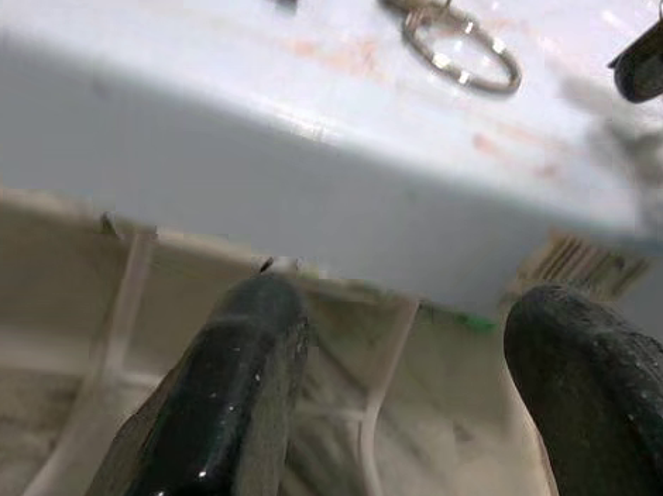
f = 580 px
[request] Check if the point at (x=305, y=44) is closer to camera than the point at (x=631, y=462). Answer yes or no.
[reply] no
[request] how far is the point at (x=236, y=20) from the point at (x=631, y=462) in real life
Round it.
[reply] about 14 centimetres
[request] The point at (x=31, y=431) from the point at (x=158, y=45), distance? Round it.
[reply] about 83 centimetres
[request] Which sits in front relative to the camera, the point at (x=236, y=20) or the point at (x=158, y=45)?
[reply] the point at (x=158, y=45)
[request] Okay, the point at (x=114, y=158) versus the point at (x=31, y=431): which one's closer to the camera?
[reply] the point at (x=114, y=158)
